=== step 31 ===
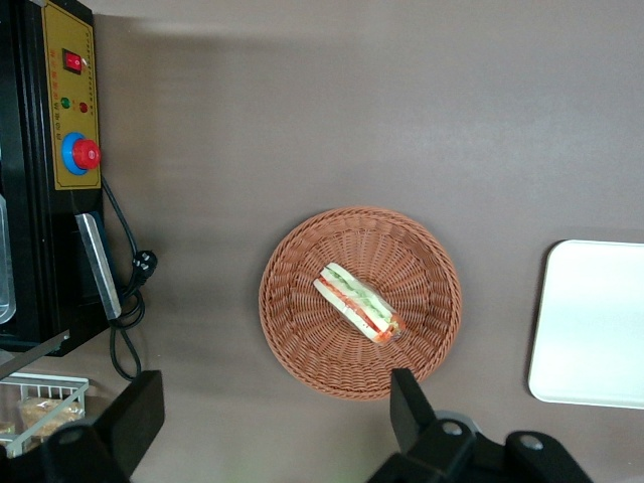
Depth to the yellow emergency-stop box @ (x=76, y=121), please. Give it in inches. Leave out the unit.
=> 21.1
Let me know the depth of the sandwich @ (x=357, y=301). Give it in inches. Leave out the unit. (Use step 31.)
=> 21.3
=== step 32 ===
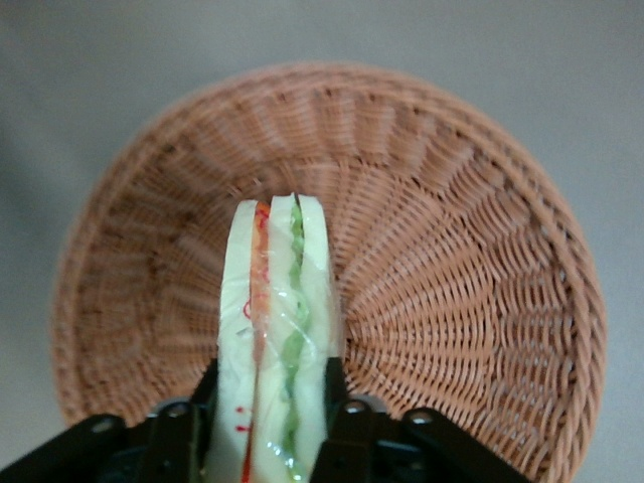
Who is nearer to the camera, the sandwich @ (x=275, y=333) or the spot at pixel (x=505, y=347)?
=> sandwich @ (x=275, y=333)
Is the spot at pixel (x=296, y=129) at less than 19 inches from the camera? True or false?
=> true
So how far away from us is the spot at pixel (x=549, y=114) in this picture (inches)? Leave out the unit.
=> 9.3
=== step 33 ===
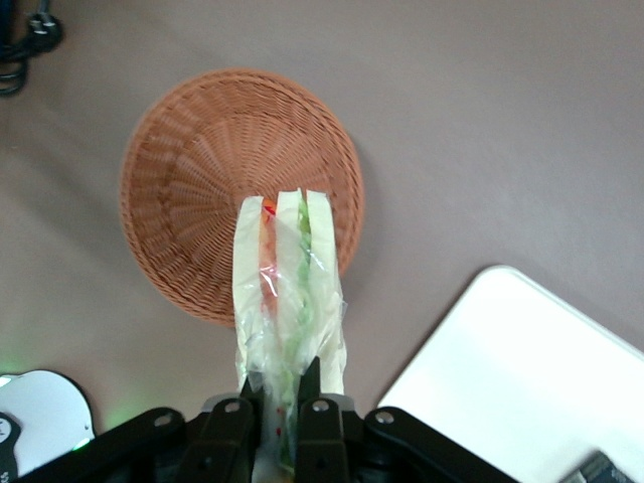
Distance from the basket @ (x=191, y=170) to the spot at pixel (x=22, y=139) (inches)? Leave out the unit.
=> 10.4
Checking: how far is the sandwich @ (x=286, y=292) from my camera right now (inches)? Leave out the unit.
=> 5.9
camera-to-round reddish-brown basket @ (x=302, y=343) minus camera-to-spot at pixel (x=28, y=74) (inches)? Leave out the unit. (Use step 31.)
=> 6.4
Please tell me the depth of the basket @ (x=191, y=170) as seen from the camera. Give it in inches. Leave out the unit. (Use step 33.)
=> 19.4
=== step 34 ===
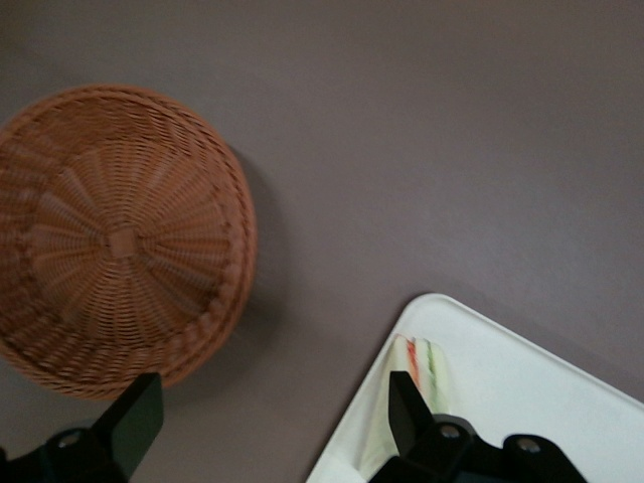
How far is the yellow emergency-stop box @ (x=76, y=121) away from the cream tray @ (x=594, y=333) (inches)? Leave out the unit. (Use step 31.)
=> 32.7
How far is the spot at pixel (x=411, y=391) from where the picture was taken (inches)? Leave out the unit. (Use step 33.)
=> 19.5
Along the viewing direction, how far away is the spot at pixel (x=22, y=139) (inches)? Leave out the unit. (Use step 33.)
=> 21.3
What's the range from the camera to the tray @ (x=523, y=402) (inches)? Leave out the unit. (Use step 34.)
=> 15.0
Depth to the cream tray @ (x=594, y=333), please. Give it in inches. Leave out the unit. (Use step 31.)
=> 24.0
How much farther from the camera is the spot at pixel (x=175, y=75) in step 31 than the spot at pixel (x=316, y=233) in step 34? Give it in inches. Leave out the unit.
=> 7.1
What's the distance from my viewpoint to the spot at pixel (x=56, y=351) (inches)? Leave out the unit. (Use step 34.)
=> 15.1
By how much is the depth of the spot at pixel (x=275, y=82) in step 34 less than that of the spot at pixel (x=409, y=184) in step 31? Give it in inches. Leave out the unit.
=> 7.3
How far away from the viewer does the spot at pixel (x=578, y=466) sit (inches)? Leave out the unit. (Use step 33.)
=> 18.7
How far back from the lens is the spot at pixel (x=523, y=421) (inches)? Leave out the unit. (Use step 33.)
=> 18.8
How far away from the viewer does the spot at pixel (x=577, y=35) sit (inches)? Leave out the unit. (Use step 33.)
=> 16.4
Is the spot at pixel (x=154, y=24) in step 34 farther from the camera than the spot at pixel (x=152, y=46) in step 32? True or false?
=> true
